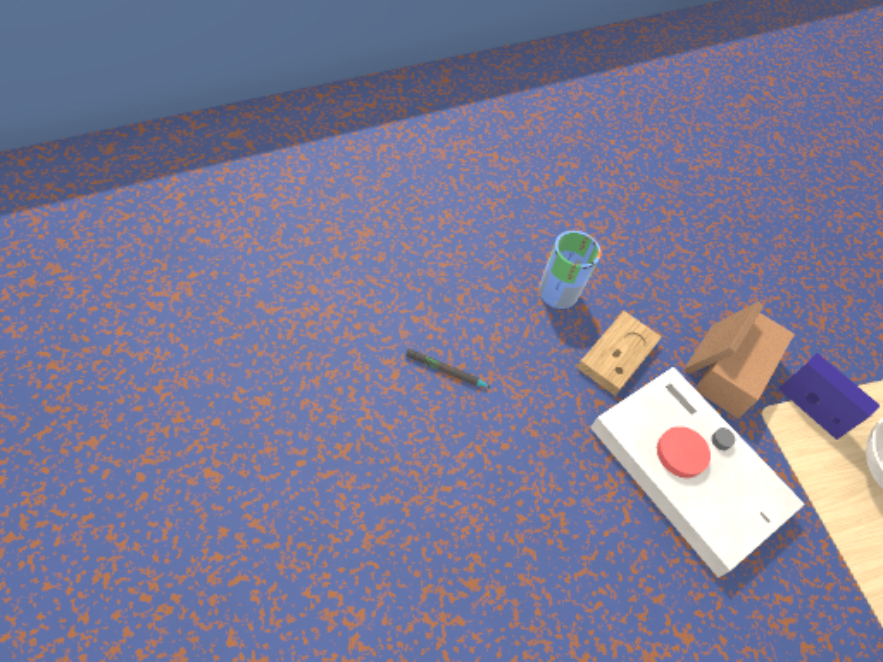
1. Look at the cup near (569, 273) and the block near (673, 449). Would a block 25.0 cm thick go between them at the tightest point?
no
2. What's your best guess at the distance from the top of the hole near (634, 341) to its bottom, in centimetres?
0.3
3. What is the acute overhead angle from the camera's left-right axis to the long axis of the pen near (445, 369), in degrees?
22
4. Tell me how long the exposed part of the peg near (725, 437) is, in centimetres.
1.0
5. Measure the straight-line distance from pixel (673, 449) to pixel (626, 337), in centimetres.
15.5
